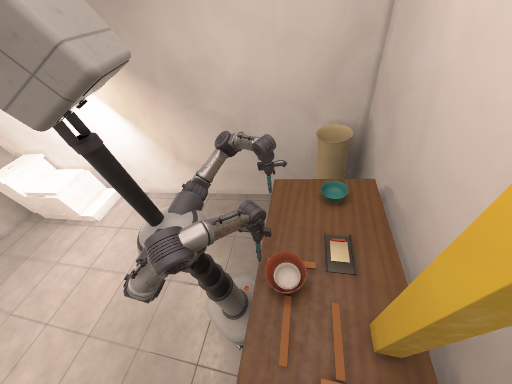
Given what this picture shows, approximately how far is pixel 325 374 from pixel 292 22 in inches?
66.67

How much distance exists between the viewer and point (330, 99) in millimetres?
1454

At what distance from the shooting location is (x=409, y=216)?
860mm

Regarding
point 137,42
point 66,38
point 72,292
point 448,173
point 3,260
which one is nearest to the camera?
point 66,38

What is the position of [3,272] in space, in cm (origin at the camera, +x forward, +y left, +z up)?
(226.0, 289.1, -92.2)

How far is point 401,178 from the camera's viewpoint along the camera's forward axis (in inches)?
36.98

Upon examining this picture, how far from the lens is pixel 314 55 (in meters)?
1.280

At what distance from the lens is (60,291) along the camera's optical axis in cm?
194.9

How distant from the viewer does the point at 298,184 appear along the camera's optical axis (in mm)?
1246

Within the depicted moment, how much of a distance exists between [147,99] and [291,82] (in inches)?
49.31

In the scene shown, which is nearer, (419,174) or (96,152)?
(96,152)

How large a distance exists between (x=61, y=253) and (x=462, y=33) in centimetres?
354.3

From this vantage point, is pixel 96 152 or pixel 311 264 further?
pixel 311 264

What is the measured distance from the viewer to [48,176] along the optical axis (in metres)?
2.597

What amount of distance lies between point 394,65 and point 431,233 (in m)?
0.881

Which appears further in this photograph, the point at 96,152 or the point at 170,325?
the point at 170,325

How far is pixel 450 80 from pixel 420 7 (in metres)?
0.433

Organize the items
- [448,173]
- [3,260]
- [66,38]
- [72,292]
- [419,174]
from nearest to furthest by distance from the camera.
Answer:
[66,38], [448,173], [419,174], [72,292], [3,260]

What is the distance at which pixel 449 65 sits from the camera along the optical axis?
0.622 meters

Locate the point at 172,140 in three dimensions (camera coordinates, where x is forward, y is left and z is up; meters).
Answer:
(2.024, 0.856, 0.528)

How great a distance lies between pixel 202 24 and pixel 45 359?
274.3 cm

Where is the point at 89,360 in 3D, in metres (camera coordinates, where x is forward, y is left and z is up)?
(1.489, 1.256, -1.271)

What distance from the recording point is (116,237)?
231.4 cm
